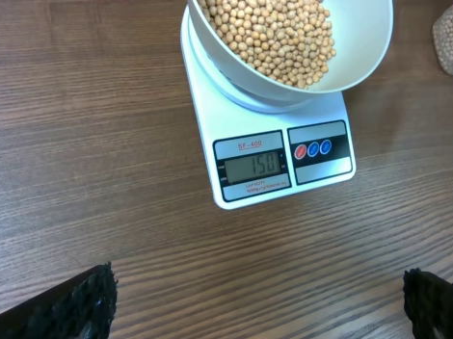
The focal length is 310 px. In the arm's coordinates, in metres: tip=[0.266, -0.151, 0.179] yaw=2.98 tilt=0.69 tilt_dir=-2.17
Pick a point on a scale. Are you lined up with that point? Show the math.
Scale: pixel (279, 143)
Going straight down, the gripper lands at: (193, 245)
Error right in the image: about 0.072 m
Error up in the image: about 0.093 m
Image right, in the arm's axes = (cos(yaw), sin(yaw)) = (cos(2.98), sin(2.98)) = (-0.987, 0.161)
Image up, in the arm's axes = (-sin(yaw), cos(yaw)) = (-0.161, -0.987)
Move = error right * image right + error up * image up = 0.072 * (-0.987, 0.161) + 0.093 * (-0.161, -0.987) = (-0.086, -0.080) m
New position = tip + move = (0.266, -0.151) + (-0.086, -0.080) = (0.180, -0.231) m
Distance to move = sqrt((-0.086)^2 + (-0.080)^2) = 0.117 m
Lined up (within 0.02 m)? 0.117 >= 0.02, so no
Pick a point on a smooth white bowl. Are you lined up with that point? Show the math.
Smooth white bowl: pixel (361, 17)
Going straight down, the gripper lands at: (193, 245)
Error right in the image: about 0.129 m
Error up in the image: about 0.199 m
Image right, in the arm's axes = (cos(yaw), sin(yaw)) = (cos(2.98), sin(2.98)) = (-0.987, 0.161)
Image up, in the arm's axes = (-sin(yaw), cos(yaw)) = (-0.161, -0.987)
Move = error right * image right + error up * image up = 0.129 * (-0.987, 0.161) + 0.199 * (-0.161, -0.987) = (-0.159, -0.176) m
New position = tip + move = (0.266, -0.151) + (-0.159, -0.176) = (0.107, -0.327) m
Distance to move = sqrt((-0.159)^2 + (-0.176)^2) = 0.237 m
Lined up (within 0.02 m)? 0.237 >= 0.02, so no
